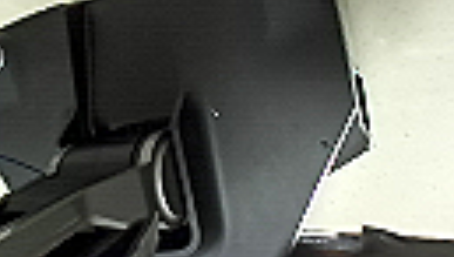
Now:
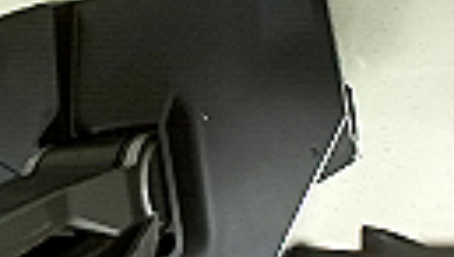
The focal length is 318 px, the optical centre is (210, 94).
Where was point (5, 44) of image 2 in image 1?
[23, 47]
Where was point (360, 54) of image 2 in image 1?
[376, 37]
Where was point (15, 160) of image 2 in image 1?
[39, 160]
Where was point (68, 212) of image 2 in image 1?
[87, 212]
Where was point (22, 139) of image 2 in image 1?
[44, 139]
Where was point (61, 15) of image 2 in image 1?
[73, 17]
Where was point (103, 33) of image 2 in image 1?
[115, 32]
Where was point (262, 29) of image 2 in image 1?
[269, 24]
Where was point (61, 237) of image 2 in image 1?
[84, 233]
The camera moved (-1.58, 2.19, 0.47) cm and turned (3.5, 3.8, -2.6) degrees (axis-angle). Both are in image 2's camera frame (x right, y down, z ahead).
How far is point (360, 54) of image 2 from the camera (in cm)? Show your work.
Same point in image 1: (376, 37)
Lens distortion: small
Corrected for the turn = (376, 37) rotated by (-3.5, -3.8, 2.6) degrees = (351, 65)
Parallax in y = 65 − 54 = 11 px
Pixels from centre = 65 − 94 = -29 px
Depth = (focal length × move down − pixels from centre × move ahead) ÷ parallax = (318 × 2.19 − (-29) × 0.47) ÷ 11 = (696.42 − (-13.63)) ÷ 11 = 710.05 ÷ 11 = 64.5 cm
